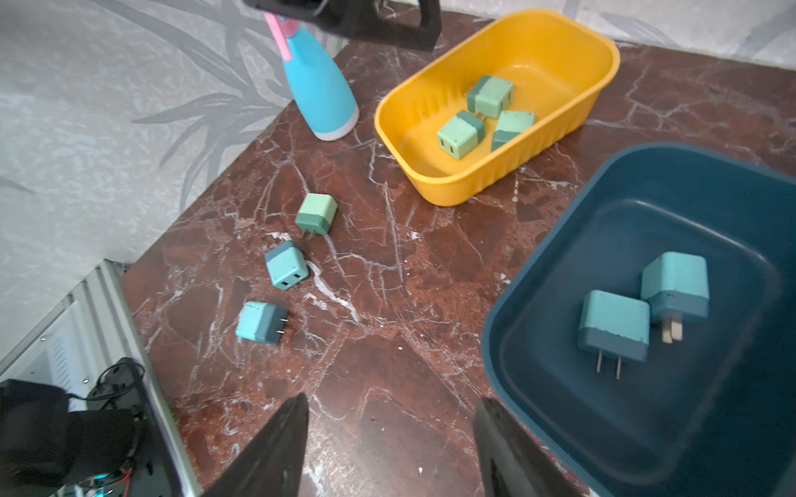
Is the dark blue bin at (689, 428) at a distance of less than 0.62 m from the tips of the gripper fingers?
yes

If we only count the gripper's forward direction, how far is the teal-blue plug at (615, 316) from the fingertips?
11.8 cm

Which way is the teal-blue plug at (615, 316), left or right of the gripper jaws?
right

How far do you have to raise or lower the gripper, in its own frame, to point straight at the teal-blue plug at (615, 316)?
down 5.7 cm

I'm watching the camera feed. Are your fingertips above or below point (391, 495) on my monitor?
above

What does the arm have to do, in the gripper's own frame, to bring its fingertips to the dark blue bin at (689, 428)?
right 22.0 cm, down 11.3 cm, forward 6.8 cm

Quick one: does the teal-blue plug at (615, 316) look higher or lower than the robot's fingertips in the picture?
higher

